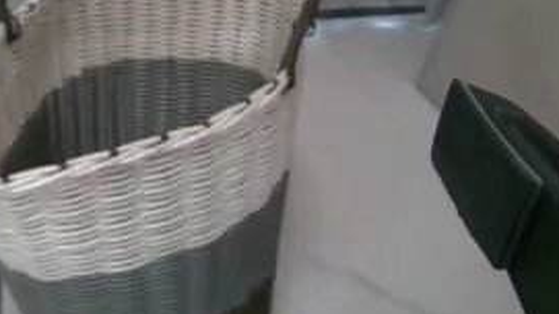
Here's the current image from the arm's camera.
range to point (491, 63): 1.398 m.
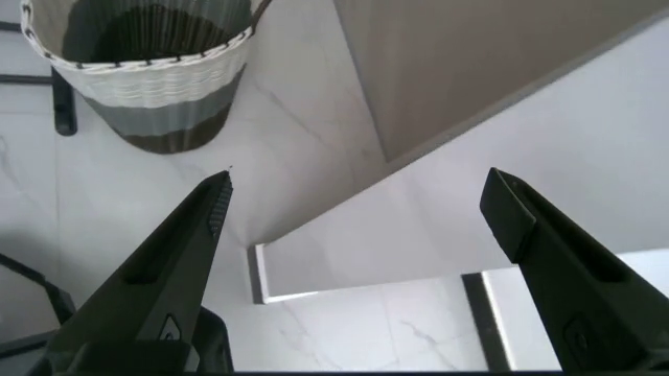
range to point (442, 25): 1.031 m.
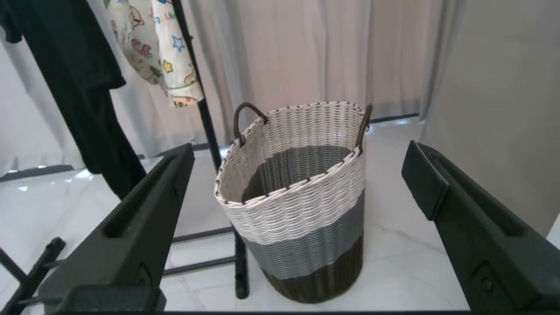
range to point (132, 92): 1.445 m.
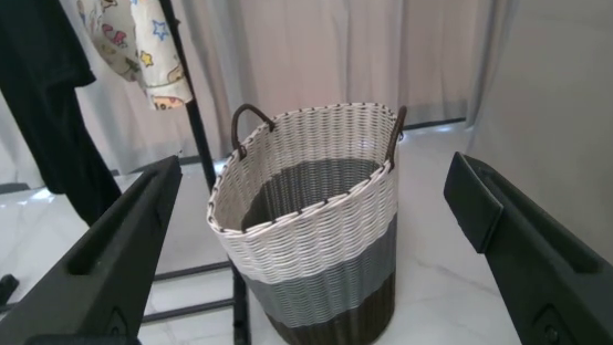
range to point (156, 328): 0.871 m.
